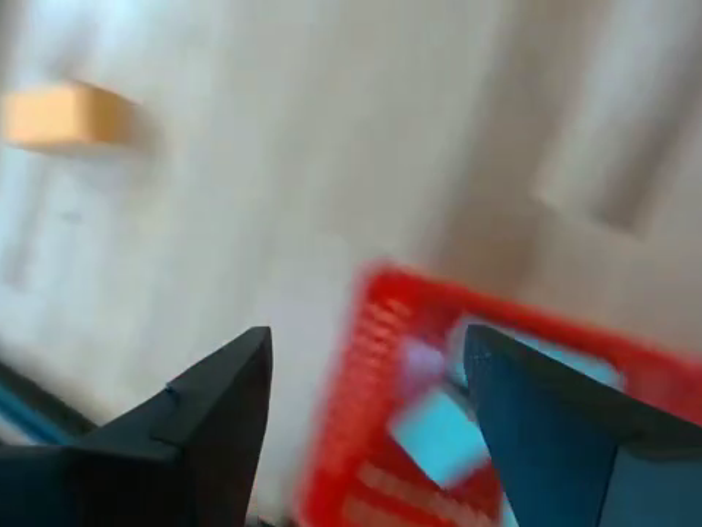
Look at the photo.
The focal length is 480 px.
does the red basket near [367, 488] fall within 7 cm of gripper tips
A: Yes B: No
Answer: B
